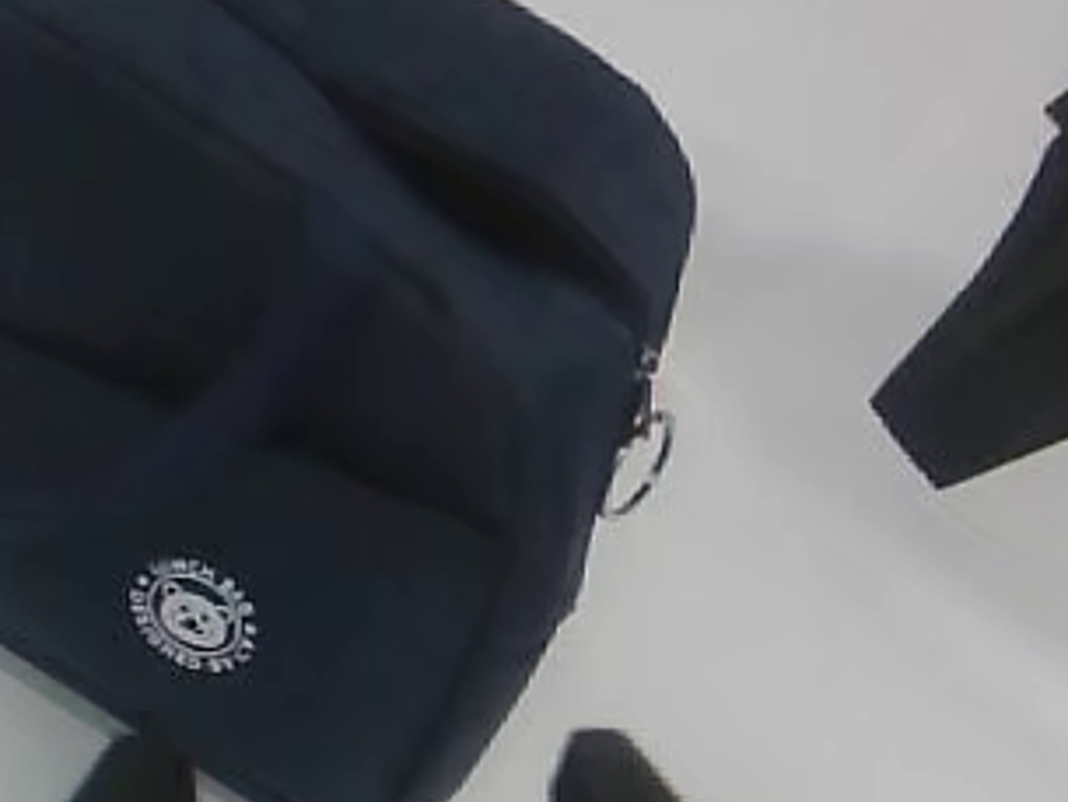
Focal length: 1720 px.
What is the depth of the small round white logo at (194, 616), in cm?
42.3
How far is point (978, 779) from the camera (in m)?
0.507
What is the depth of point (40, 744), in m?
0.460
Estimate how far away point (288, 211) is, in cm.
32.6
